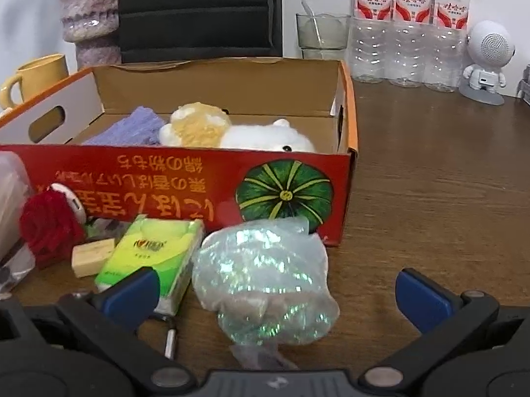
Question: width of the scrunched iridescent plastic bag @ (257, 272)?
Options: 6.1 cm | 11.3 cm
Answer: 6.1 cm

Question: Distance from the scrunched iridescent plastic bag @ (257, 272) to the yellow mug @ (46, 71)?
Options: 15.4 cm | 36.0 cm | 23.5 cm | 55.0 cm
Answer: 55.0 cm

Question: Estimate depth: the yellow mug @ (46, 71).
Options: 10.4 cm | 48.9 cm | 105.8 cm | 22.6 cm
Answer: 48.9 cm

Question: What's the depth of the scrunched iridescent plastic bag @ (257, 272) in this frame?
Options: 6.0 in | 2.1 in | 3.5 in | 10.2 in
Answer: 6.0 in

